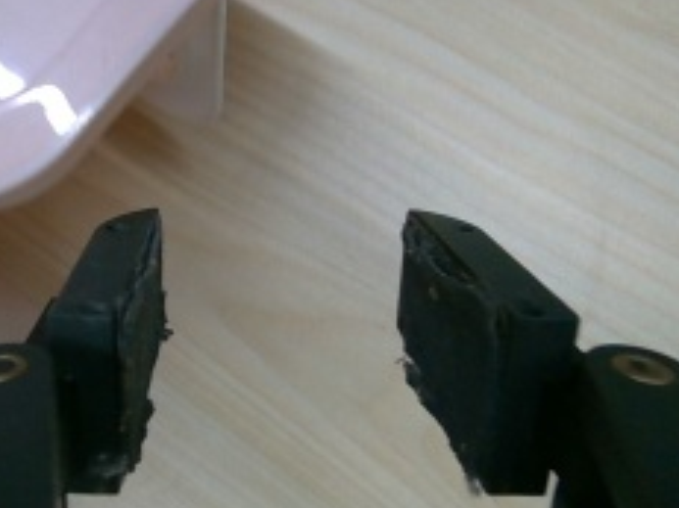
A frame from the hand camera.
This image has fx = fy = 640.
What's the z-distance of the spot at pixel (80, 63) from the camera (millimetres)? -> 113 millimetres
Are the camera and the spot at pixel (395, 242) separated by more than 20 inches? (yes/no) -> No
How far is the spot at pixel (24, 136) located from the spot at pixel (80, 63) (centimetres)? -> 1.8 centimetres
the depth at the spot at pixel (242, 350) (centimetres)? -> 21.4 centimetres
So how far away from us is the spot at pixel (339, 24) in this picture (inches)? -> 9.3 inches
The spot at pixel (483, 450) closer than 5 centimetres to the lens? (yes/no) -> No
